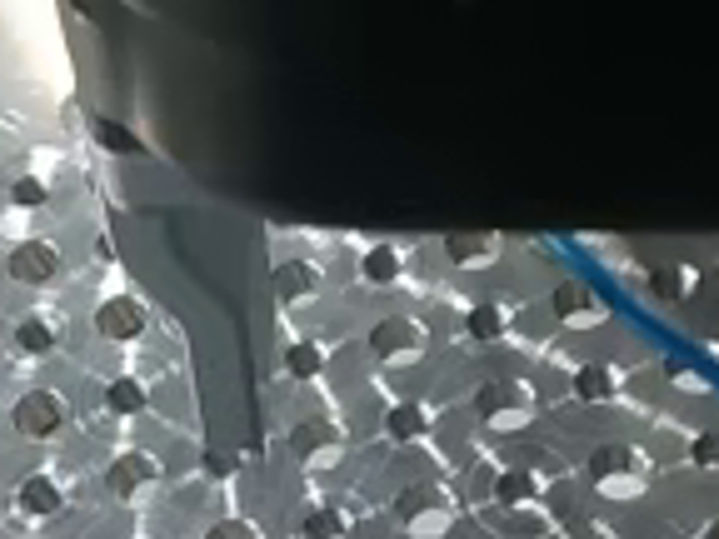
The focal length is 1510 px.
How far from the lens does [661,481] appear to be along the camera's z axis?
0.696 ft

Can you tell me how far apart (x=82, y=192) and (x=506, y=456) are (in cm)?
8.8

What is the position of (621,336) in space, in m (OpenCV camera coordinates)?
(0.039, 0.010, 0.225)

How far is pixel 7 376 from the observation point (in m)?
0.242

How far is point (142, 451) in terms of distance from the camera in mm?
230

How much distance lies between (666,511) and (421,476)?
0.117ft

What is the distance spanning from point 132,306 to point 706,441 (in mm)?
93

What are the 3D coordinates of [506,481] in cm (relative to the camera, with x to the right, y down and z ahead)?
(2.1, 3.1, 21.7)

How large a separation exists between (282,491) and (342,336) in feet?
0.087

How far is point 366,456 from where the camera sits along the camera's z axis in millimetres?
223

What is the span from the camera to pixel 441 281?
23.6cm

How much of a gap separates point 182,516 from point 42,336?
0.041 m

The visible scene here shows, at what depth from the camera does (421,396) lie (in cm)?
22.6

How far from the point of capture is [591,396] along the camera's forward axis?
0.735 feet

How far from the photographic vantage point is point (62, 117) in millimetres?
267

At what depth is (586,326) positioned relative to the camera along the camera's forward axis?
22.7 cm

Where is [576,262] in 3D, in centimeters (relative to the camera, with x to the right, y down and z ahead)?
(3.3, -0.1, 23.0)

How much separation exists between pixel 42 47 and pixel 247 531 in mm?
103
